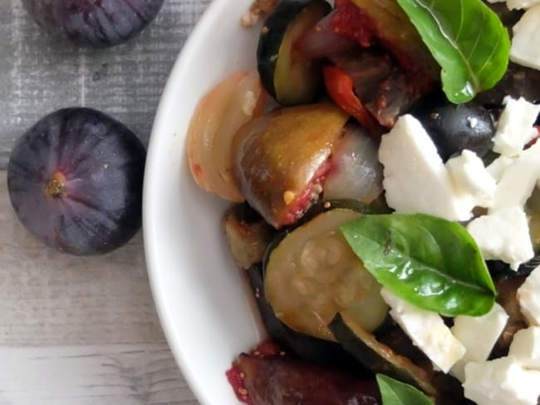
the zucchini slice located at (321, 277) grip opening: 3.9 cm.
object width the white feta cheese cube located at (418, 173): 2.0 cm.
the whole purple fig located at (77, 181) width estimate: 4.6 cm.
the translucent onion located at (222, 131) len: 4.0 cm.
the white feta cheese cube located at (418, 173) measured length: 3.2 cm.
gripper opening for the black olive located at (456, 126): 1.9 cm.
